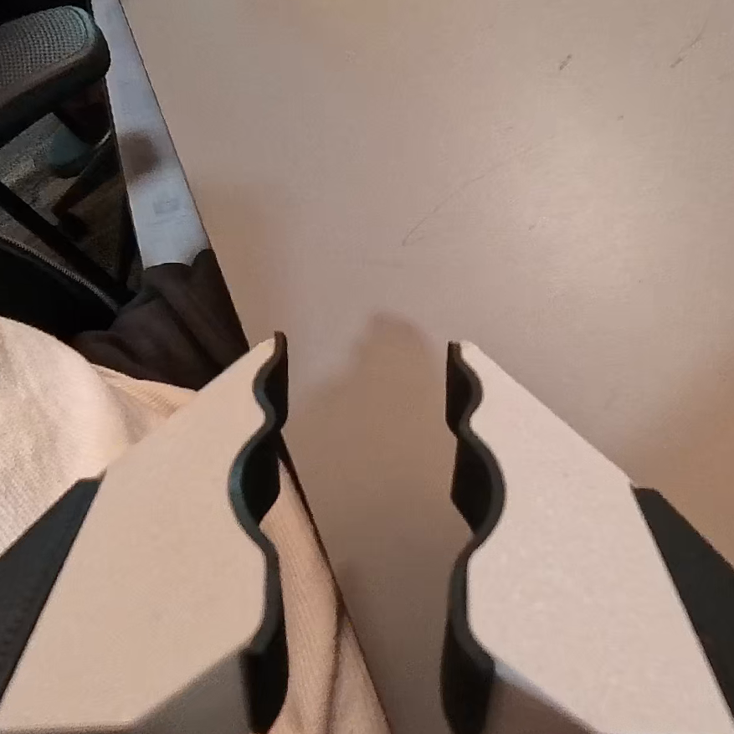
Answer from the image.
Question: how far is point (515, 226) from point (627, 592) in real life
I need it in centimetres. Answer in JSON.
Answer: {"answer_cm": 14.8}

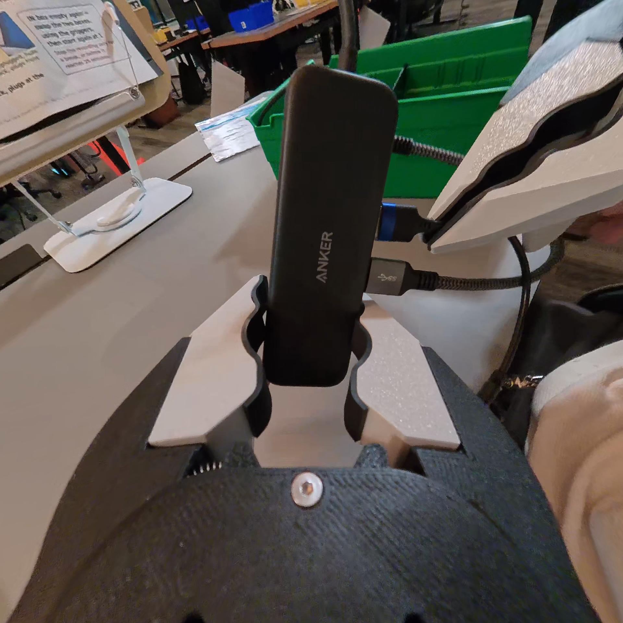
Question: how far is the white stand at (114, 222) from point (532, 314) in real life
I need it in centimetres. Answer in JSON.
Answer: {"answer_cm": 58.4}

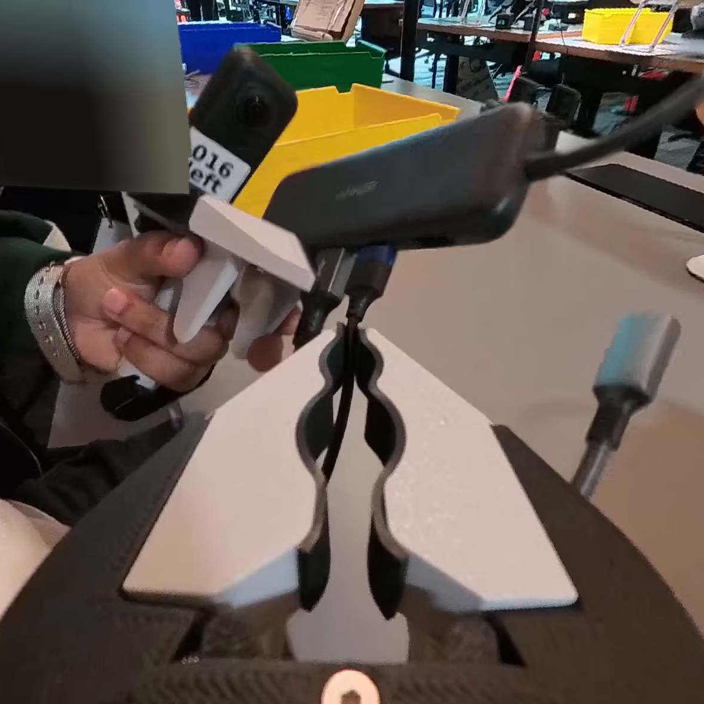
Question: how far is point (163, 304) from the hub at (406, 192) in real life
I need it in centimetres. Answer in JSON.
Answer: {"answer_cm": 14.3}

